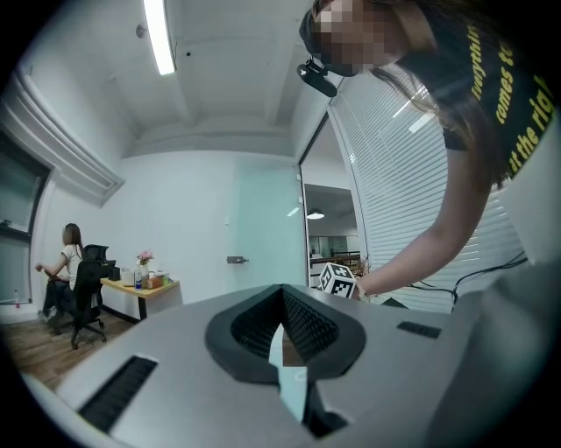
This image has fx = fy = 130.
Q: Camera distance of the spot at (391, 300) (cm)? Leave out the unit.
A: 37
Q: what depth is the spot at (220, 275) at
Measure in cm. Leave out the unit.
A: 133
Q: farther from camera: the spot at (318, 145) or the spot at (281, 185)?
A: spot at (318, 145)
Q: What's the depth to the spot at (203, 173) (cm)? Leave out the unit.
A: 155
Q: What's the camera's distance to the spot at (248, 235) (cm)? Leave out the unit.
A: 147
Q: What's the camera's distance to the spot at (237, 243) (cm)? Leave out the unit.
A: 143
